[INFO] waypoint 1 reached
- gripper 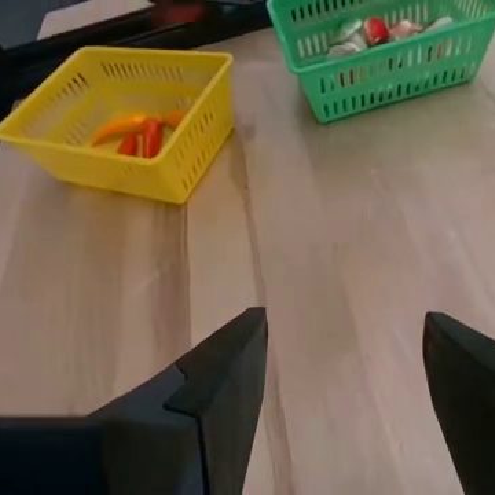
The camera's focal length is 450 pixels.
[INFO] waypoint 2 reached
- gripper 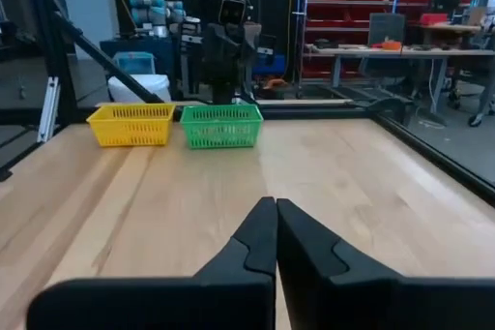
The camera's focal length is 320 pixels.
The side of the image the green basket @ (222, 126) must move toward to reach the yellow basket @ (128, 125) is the left.
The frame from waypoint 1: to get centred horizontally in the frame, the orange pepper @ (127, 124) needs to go right.
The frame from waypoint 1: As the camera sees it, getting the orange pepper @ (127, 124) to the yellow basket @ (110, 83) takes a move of 0.02 m left, 0.04 m up and 0.02 m forward.
